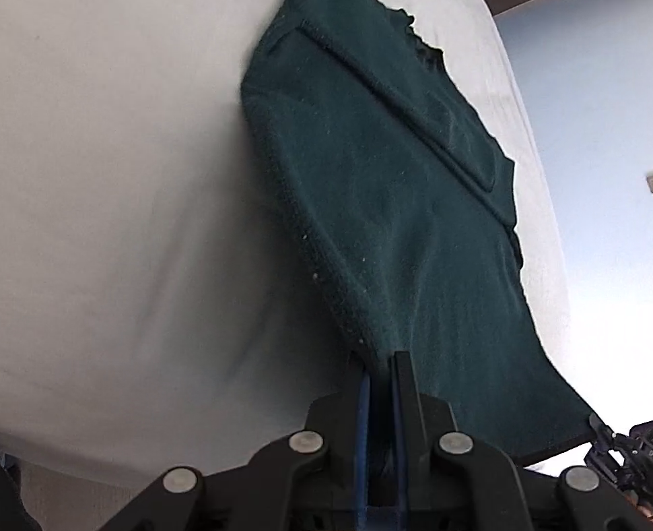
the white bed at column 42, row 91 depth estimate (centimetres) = 13
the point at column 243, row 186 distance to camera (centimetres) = 20
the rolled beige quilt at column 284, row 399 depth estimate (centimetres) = not in frame
